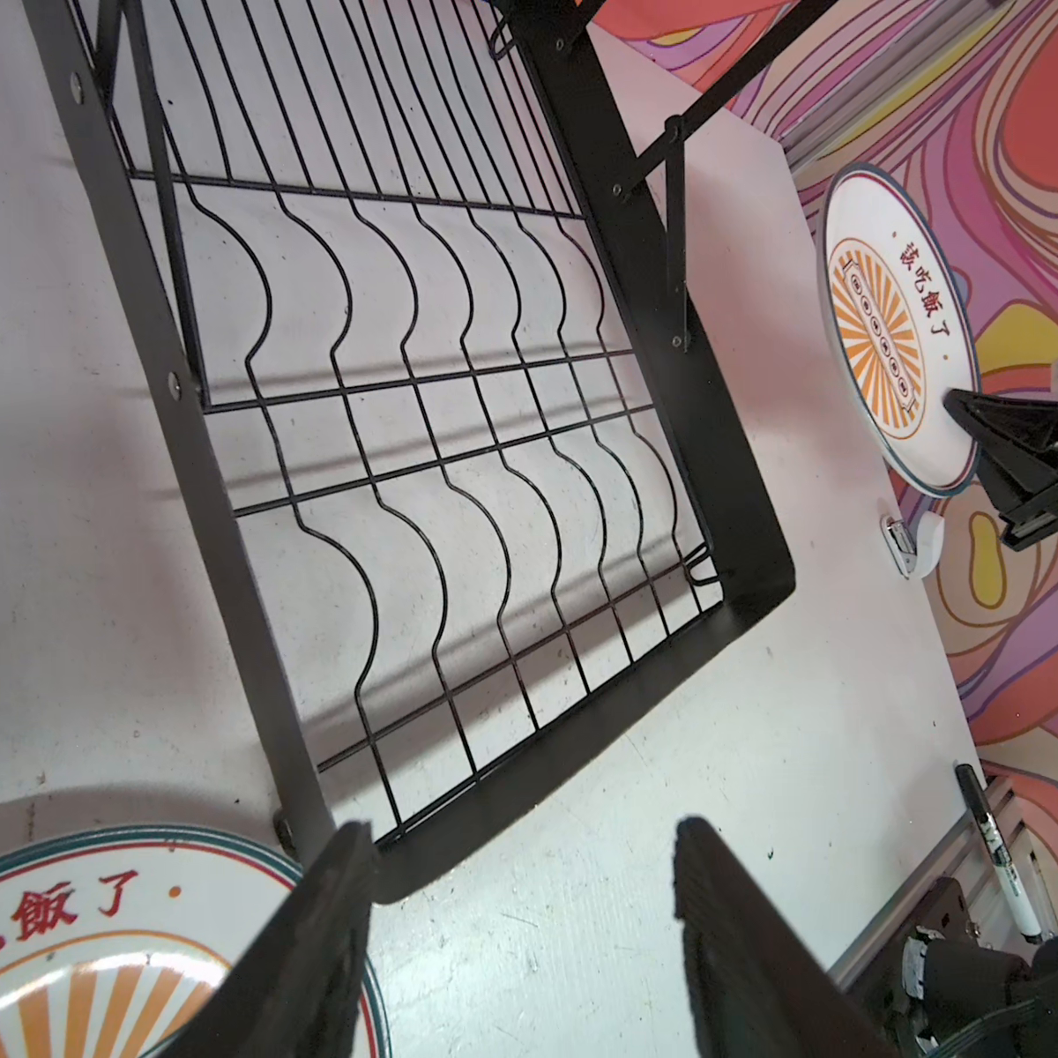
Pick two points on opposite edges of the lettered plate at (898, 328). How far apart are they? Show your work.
True size ≈ 19.5 cm
Edges: (835, 179), (970, 480)
Size in pixels = √((970 − 835)² + (480 − 179)²) = 330 px
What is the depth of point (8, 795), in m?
0.176
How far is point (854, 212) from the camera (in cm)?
36.3
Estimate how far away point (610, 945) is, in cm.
28.6
